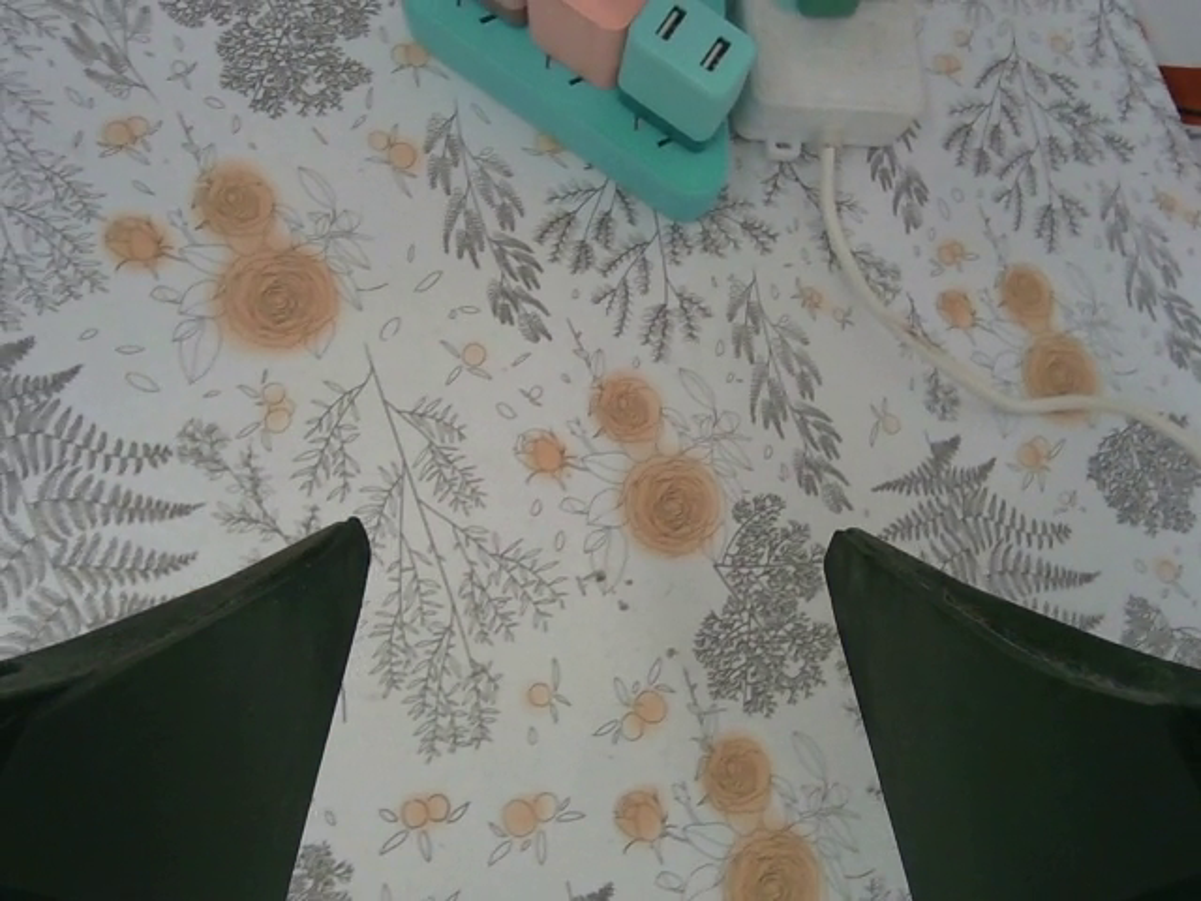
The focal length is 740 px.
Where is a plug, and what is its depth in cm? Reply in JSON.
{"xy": [685, 64], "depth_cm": 24.4}
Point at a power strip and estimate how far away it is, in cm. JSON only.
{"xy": [832, 79], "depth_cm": 30.9}
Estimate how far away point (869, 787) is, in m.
0.288
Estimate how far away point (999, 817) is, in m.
0.084
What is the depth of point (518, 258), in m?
0.303
